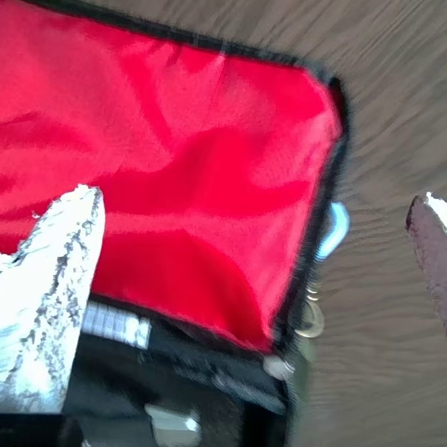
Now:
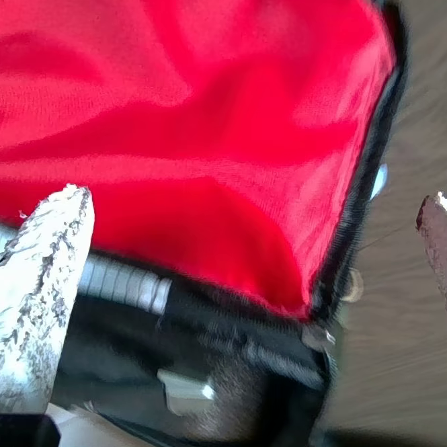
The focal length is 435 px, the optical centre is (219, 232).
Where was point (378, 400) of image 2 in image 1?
[371, 441]
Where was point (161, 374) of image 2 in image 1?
[148, 407]
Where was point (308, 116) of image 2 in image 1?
[266, 177]
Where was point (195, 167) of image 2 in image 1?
[172, 222]
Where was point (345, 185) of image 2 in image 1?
[298, 235]
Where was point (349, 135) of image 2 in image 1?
[301, 192]
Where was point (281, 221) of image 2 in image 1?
[243, 266]
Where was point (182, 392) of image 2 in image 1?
[167, 424]
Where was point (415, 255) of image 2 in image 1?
[386, 295]
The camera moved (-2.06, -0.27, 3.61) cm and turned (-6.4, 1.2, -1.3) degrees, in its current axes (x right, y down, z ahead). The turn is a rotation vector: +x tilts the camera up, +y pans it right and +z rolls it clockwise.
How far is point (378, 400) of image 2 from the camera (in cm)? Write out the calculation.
Same point in image 1: (371, 441)
Lens distortion: small
With the camera's turn undone = (371, 441) rotated by (6.4, -1.2, 1.3) degrees = (350, 386)
Parallax in x = 350 − 378 = -28 px
Pixels from centre = 350 − 219 = 131 px
Depth = (focal length × move right − pixels from centre × move ahead) / parallax = (435 × (-2.06) − 131 × 3.61) / (-28) = (-896.1 − 472.91) / (-28) = -1369.01 / (-28) = 48.9 cm
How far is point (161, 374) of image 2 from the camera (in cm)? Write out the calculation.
Same point in image 1: (148, 407)
Lens distortion: small
With the camera's turn undone = (148, 407) rotated by (6.4, -1.2, 1.3) degrees = (138, 352)
Parallax in x = 138 − 161 = -23 px
Pixels from centre = 138 − 219 = -81 px
Depth = (focal length × move right − pixels from centre × move ahead) / parallax = (435 × (-2.06) − (-81) × 3.61) / (-23) = (-896.1 − (-292.41)) / (-23) = -603.69 / (-23) = 26.2 cm
